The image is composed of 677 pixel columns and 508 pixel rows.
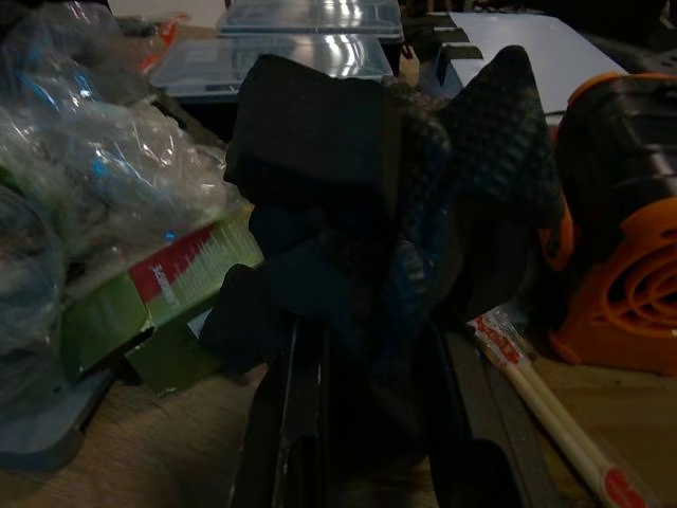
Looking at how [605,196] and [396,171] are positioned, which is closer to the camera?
[396,171]

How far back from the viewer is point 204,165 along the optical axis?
173mm

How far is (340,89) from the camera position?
82 millimetres

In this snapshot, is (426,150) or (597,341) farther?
(597,341)

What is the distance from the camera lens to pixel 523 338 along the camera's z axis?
168 mm

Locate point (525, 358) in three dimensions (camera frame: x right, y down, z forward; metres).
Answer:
(0.068, 0.040, 0.157)

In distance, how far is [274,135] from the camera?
0.078 meters

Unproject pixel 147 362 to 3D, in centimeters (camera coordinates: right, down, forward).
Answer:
(-6.5, 3.9, 14.5)

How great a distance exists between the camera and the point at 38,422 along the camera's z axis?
13.4 centimetres

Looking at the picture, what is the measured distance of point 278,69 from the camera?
83mm

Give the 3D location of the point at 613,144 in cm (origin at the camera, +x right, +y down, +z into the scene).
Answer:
(9.6, -3.7, 15.0)

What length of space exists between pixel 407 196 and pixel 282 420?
4.4 centimetres

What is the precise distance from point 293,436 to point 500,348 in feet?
0.374

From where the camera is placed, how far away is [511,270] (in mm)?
89

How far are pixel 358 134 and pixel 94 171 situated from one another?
11.9 cm

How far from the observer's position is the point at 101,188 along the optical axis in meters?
0.153

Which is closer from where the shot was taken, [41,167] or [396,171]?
[396,171]

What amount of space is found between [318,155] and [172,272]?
101mm

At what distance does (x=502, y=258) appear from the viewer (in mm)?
86

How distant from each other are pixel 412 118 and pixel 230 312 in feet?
0.220

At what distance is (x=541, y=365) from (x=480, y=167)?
11.5 centimetres
